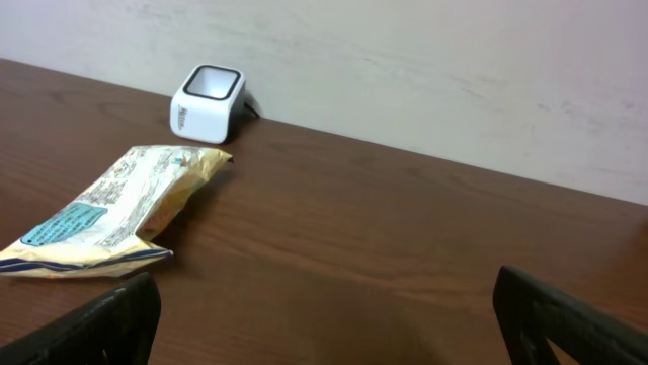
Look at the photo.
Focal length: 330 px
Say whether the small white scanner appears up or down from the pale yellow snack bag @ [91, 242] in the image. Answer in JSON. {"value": "up"}
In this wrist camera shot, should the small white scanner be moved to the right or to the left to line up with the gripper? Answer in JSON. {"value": "right"}
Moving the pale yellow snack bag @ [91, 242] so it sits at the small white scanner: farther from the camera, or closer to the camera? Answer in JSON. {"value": "farther"}
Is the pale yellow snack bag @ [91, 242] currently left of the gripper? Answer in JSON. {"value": true}
